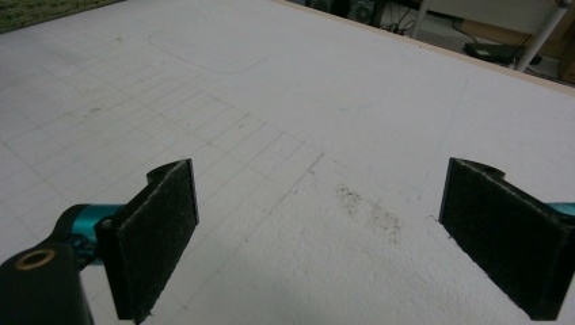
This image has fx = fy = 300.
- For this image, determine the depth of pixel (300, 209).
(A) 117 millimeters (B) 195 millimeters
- B
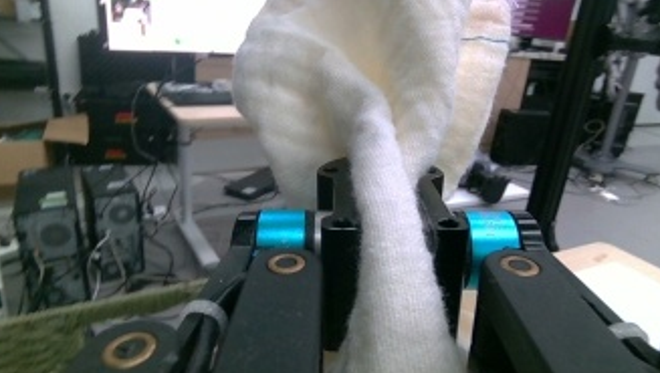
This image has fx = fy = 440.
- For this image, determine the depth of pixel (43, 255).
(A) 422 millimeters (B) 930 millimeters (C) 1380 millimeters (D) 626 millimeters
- C
